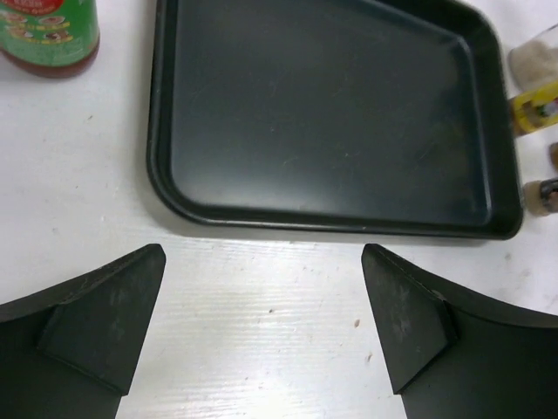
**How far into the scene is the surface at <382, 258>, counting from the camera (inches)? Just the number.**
4.9

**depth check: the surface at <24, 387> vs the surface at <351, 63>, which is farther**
surface at <351, 63>

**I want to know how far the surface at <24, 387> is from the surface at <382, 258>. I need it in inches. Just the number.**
4.3

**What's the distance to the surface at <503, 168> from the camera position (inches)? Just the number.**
13.3

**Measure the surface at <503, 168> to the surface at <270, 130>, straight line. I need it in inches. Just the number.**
9.9

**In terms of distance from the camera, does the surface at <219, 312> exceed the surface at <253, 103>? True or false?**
false

